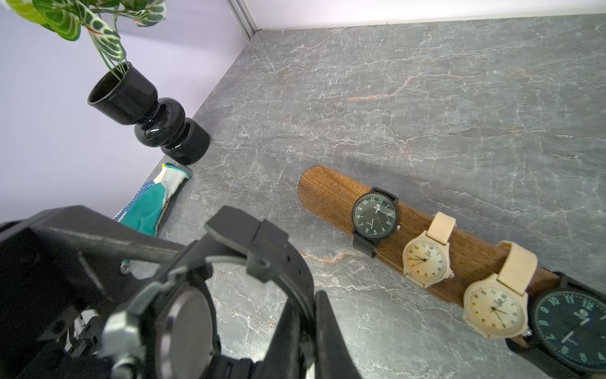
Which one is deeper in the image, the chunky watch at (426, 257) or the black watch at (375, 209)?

the black watch

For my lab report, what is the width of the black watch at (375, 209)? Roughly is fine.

4 cm

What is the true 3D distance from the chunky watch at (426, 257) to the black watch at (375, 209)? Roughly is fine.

5 cm

